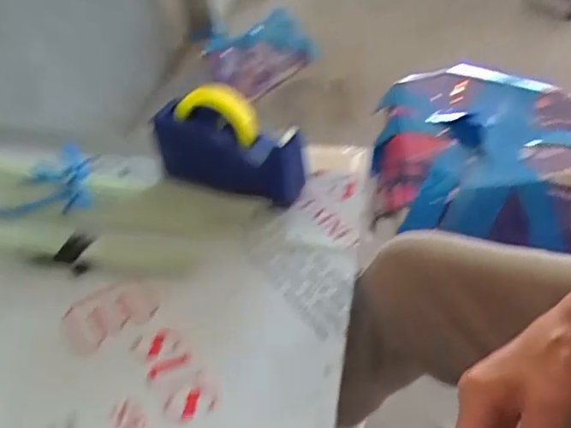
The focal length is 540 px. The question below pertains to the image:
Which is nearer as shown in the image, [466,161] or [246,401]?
[246,401]

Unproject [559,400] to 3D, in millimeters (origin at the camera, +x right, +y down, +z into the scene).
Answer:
(169, 115, 330)

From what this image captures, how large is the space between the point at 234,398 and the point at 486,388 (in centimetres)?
25.4

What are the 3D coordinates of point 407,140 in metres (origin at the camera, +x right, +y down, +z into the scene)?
(0.186, -0.111, 0.814)

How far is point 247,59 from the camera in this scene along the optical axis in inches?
79.05

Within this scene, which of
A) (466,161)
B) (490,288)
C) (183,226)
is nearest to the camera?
(490,288)

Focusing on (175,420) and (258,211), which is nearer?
(175,420)

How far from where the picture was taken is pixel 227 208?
0.706 metres

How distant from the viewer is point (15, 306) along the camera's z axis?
2.073ft

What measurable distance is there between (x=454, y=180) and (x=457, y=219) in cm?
6.0

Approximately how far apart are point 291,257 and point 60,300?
282 millimetres

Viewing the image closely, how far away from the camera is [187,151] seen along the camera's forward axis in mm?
709

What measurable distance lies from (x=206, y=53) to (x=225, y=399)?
1.642 meters

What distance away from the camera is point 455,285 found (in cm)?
57.1

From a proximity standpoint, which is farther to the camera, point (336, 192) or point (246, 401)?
point (336, 192)

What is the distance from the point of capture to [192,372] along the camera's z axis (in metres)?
0.540

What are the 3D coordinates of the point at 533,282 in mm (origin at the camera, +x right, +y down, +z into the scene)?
(257, 71, 556)

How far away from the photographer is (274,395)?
0.519 meters

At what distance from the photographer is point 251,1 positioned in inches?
90.21

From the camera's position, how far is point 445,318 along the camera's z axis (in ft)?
1.893

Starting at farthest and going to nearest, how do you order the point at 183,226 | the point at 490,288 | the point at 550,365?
the point at 183,226 > the point at 490,288 > the point at 550,365

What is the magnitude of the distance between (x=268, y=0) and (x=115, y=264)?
84.82 inches

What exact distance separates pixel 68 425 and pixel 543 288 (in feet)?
1.604
